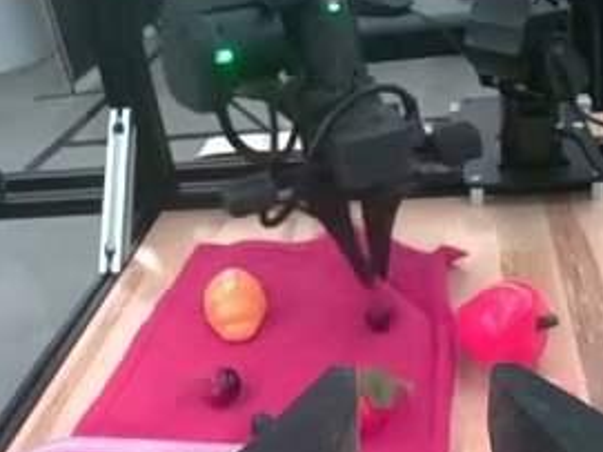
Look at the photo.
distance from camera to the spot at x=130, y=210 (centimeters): 66.6
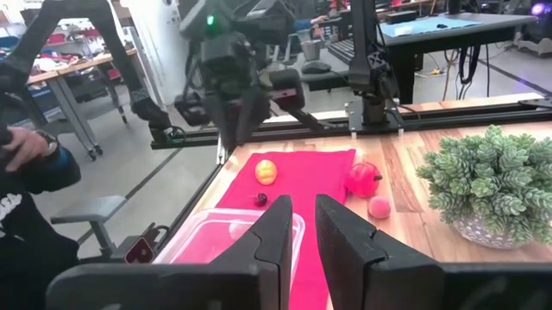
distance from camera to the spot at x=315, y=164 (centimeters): 60.1
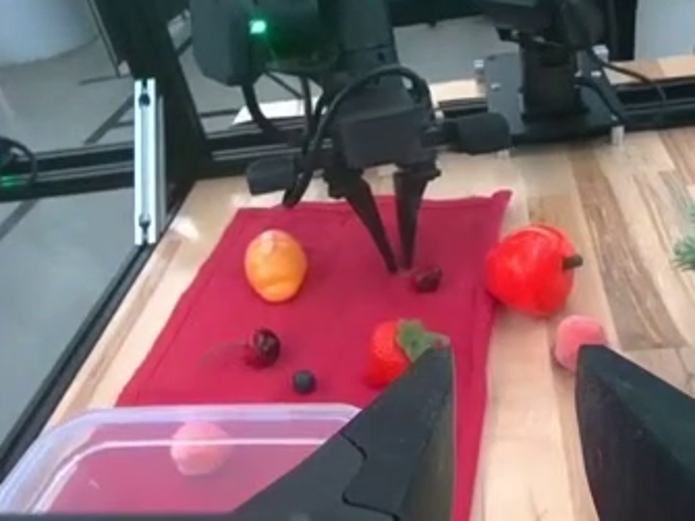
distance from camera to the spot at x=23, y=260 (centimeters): 239.4
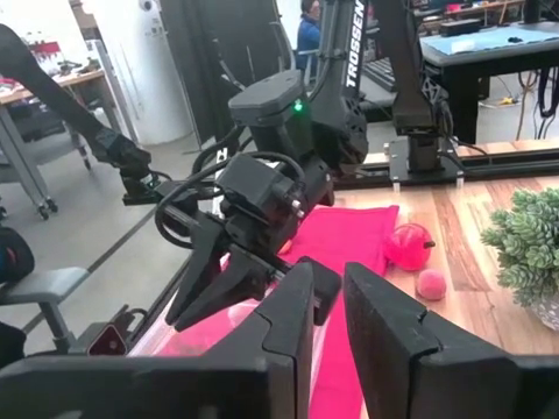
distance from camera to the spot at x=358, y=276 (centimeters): 9.4
